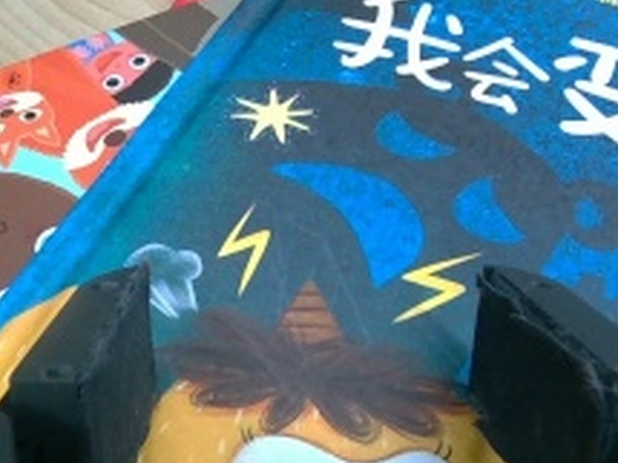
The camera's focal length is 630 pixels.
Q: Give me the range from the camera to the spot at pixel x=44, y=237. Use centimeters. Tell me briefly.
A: The range from the camera to the spot at pixel x=44, y=237 is 13 centimeters.
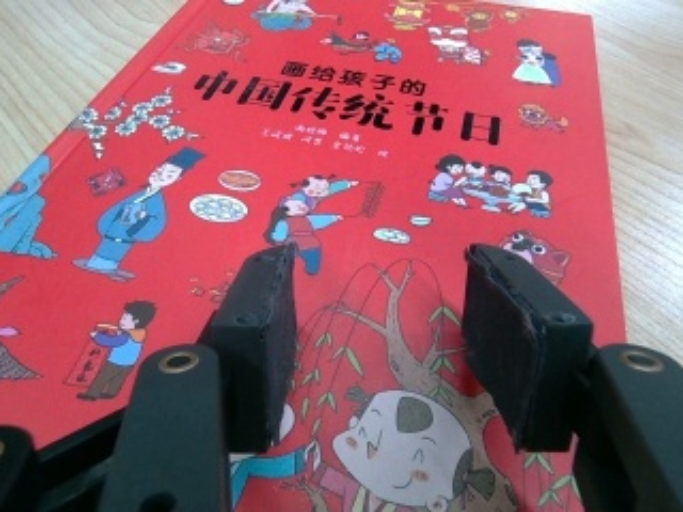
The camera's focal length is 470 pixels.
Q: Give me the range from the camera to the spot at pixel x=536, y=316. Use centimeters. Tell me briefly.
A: The range from the camera to the spot at pixel x=536, y=316 is 7 centimeters.
